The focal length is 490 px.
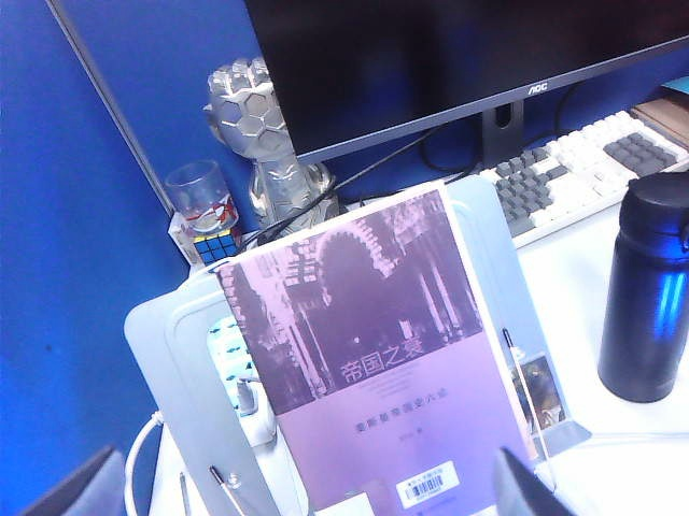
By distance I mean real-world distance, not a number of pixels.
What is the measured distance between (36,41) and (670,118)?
2.826ft

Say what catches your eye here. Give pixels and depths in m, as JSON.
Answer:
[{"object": "purple-covered book", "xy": [376, 355], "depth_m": 0.313}, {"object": "pale stand", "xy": [178, 376], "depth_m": 0.326}]

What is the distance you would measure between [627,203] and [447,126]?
45.1 centimetres

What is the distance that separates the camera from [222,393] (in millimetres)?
327

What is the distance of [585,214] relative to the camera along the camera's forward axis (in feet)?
2.135

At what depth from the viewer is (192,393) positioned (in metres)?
0.328

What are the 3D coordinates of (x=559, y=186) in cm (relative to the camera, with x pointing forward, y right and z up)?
(66.3, 27.8, 9.9)

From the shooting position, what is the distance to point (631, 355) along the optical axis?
42.7 centimetres

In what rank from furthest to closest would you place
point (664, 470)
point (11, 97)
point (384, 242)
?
point (11, 97)
point (664, 470)
point (384, 242)

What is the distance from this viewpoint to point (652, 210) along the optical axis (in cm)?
33.9

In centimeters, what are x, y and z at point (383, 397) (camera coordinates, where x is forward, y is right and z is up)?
(31.8, 2.0, -9.0)

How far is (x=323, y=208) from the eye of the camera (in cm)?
70.1

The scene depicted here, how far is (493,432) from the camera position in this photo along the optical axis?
334 mm

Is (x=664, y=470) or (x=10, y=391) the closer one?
(x=10, y=391)

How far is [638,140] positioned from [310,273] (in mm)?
606

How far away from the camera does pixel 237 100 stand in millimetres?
622

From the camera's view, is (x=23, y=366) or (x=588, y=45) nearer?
(x=23, y=366)

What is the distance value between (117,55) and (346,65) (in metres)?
0.314
